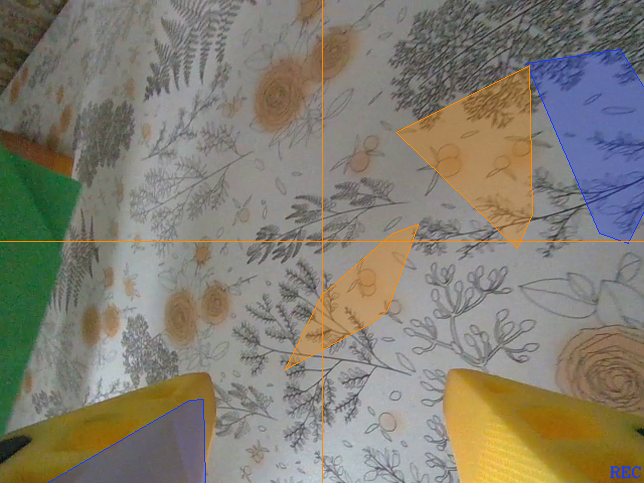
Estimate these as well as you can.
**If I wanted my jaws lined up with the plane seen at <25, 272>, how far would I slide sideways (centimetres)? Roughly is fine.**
Left by 18 centimeters

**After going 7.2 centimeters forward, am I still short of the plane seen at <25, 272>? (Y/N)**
Y

